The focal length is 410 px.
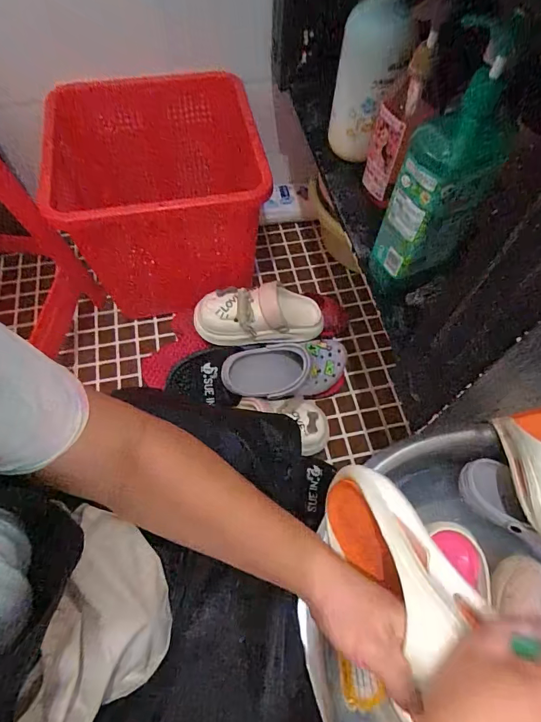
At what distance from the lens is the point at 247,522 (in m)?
0.328

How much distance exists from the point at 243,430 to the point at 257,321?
200 millimetres

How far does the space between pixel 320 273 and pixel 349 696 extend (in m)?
0.831

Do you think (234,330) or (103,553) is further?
(234,330)

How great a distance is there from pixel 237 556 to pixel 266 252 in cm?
84.0

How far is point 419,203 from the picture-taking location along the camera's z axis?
41.5 cm

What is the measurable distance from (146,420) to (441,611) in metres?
0.277

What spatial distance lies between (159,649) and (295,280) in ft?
2.671

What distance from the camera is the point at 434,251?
476 millimetres

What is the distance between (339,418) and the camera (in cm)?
83.3

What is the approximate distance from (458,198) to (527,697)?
401 millimetres

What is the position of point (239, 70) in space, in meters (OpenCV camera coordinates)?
(-0.059, -0.554, 0.782)

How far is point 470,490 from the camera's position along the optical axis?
66.9cm

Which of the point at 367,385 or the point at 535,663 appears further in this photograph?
the point at 367,385

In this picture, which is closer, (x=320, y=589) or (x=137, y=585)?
(x=320, y=589)

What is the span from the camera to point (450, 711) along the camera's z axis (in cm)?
24.6

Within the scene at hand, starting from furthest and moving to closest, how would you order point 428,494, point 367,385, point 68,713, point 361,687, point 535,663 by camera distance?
point 367,385 > point 428,494 > point 361,687 > point 68,713 > point 535,663

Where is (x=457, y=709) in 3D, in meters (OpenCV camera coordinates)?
(0.112, 0.208, 0.245)

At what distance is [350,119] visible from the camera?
0.606 metres

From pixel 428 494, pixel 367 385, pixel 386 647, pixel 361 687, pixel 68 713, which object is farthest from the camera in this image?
pixel 367 385

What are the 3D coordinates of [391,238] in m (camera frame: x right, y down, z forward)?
(0.141, -0.143, 0.478)

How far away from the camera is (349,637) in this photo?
0.961 feet

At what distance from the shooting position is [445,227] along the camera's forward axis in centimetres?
44.6
